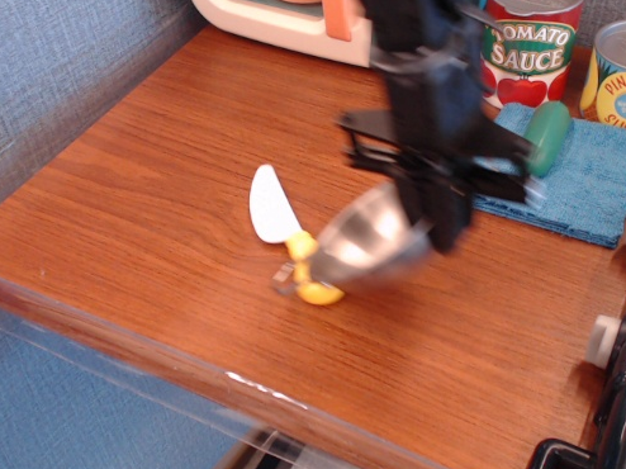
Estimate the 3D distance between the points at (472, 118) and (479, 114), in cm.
0.5
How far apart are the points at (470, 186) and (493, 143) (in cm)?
2.7
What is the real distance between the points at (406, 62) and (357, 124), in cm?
6.3
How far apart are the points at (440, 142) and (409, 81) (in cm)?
3.1
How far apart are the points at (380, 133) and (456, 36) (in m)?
0.06
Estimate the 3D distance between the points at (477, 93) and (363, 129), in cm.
5.7
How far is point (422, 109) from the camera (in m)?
0.34
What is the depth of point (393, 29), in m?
0.32
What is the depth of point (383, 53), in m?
0.33
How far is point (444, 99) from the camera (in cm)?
33.4
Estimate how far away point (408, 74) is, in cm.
31.9
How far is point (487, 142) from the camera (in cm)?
34.3
